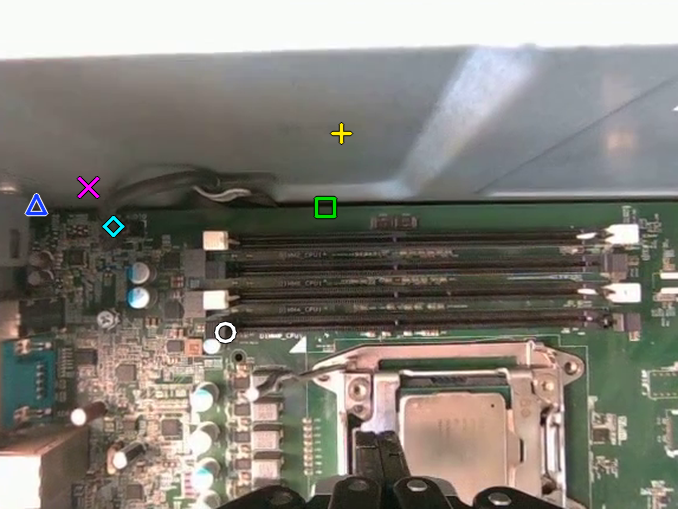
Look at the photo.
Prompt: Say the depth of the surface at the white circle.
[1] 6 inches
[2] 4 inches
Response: 1

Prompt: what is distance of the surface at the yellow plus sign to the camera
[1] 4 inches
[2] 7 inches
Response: 1

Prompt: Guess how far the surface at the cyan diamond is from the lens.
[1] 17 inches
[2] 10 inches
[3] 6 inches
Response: 3

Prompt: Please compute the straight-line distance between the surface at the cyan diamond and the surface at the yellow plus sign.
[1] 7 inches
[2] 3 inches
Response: 2

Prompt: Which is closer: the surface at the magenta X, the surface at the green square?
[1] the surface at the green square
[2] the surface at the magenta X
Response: 2

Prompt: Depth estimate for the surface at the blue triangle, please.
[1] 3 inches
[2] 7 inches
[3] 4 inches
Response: 2

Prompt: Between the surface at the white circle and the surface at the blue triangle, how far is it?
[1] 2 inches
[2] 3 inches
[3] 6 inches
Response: 2

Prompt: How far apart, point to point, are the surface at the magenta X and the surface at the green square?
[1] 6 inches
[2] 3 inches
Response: 2

